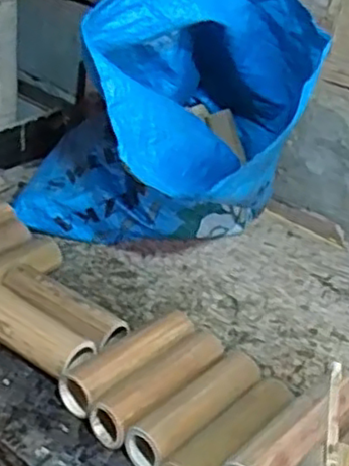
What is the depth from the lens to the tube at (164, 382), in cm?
77.3
